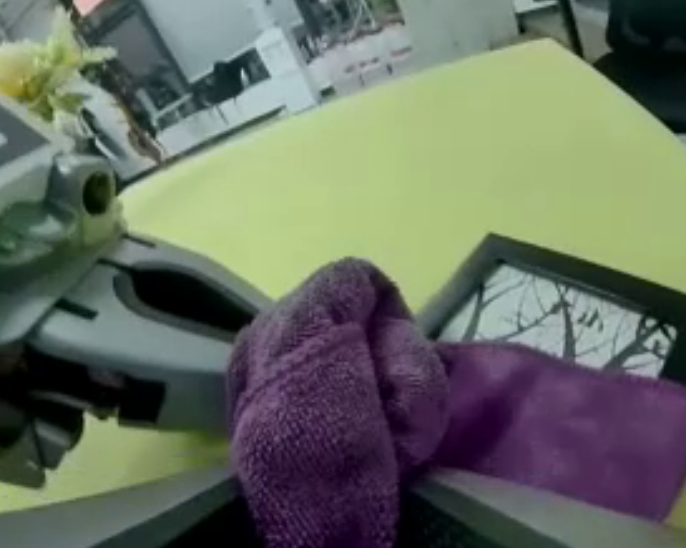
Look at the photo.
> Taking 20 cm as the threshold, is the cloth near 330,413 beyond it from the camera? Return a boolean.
false
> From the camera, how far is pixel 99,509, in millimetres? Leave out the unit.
63
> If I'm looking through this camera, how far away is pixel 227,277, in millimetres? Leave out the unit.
170
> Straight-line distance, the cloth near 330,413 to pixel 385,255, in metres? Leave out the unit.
0.170
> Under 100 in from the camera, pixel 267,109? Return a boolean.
false
